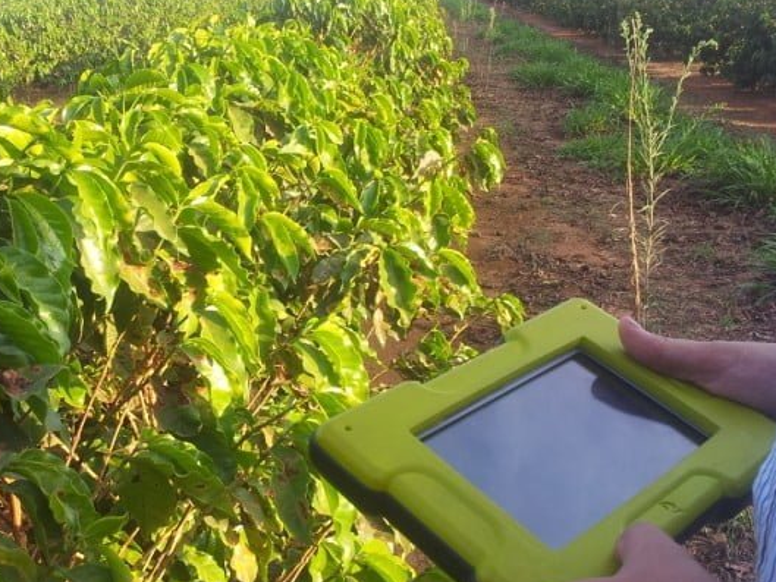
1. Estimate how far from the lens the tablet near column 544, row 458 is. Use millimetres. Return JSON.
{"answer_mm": 635}
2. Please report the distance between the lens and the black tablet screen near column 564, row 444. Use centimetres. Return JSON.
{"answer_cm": 64.7}
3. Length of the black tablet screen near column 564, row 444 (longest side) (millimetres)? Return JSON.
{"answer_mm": 165}
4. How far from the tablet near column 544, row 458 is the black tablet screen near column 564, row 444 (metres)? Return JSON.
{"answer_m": 0.020}
